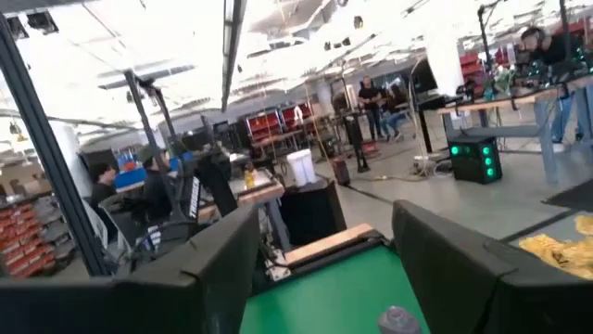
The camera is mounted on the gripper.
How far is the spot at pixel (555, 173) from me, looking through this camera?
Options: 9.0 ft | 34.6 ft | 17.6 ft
9.0 ft
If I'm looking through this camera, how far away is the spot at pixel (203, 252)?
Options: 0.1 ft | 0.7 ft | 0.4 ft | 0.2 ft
0.2 ft
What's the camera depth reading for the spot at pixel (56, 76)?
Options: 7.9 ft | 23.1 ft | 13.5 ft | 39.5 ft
13.5 ft
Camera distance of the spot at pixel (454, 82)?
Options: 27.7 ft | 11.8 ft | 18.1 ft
11.8 ft
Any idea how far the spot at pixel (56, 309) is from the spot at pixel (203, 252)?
0.1 ft
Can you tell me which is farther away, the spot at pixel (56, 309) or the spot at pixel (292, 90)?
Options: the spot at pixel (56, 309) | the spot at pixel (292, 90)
the spot at pixel (292, 90)
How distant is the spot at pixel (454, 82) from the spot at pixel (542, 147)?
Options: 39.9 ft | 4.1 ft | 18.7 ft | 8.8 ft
4.1 ft
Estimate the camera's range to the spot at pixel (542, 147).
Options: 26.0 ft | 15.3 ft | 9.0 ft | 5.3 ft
9.0 ft
